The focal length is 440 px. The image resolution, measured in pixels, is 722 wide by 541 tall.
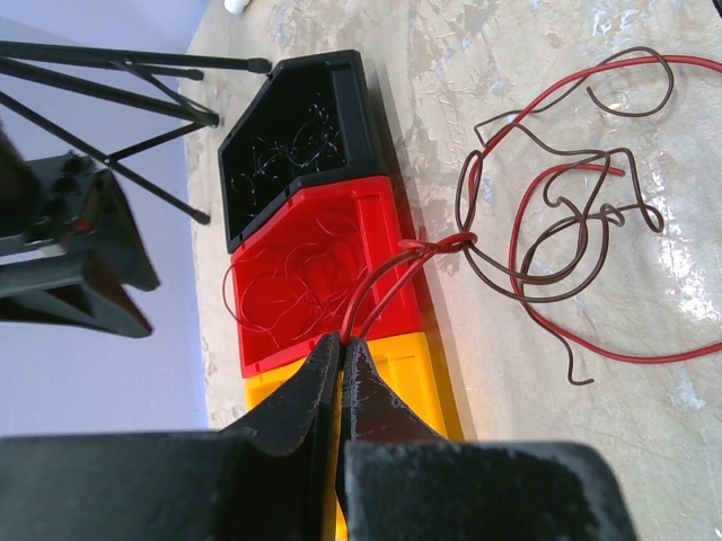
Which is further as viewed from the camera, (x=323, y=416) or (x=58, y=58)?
(x=58, y=58)

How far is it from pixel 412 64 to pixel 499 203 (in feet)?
0.487

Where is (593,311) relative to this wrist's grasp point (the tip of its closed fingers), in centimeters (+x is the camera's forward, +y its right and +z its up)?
(9.3, 13.3, 0.4)

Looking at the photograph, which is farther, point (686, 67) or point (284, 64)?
point (284, 64)

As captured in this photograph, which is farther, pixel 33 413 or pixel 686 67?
pixel 33 413

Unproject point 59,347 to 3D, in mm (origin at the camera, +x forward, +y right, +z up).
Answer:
(620, -441, -105)

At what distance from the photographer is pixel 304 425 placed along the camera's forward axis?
0.076 meters

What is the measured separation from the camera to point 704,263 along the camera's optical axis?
0.203 metres

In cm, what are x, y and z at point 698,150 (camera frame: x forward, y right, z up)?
(20.7, 15.7, 5.9)

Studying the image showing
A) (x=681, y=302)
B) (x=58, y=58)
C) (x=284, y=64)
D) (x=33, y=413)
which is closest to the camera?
(x=681, y=302)

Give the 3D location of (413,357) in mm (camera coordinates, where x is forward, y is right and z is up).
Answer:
(296, 30, -56)

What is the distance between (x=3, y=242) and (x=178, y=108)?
18.58 inches

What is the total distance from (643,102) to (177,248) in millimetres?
722

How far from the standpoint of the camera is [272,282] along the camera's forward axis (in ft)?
1.408

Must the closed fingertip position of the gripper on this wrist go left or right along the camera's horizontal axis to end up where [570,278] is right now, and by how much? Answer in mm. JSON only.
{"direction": "right", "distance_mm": 124}

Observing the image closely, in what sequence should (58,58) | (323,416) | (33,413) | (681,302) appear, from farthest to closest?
1. (33,413)
2. (58,58)
3. (681,302)
4. (323,416)

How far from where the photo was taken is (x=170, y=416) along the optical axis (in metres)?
0.674

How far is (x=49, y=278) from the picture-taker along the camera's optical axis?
0.702 ft

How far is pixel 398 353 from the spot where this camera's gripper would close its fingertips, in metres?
0.154

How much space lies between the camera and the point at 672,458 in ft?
0.690

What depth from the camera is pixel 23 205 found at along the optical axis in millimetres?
216

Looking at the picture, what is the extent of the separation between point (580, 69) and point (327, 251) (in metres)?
0.260

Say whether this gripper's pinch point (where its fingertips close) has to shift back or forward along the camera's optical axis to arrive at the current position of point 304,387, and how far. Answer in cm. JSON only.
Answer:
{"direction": "back", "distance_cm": 5.1}

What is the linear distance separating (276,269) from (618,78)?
12.45 inches

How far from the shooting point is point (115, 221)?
0.269 meters

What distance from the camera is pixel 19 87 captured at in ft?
2.317

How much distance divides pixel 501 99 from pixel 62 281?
0.912 ft
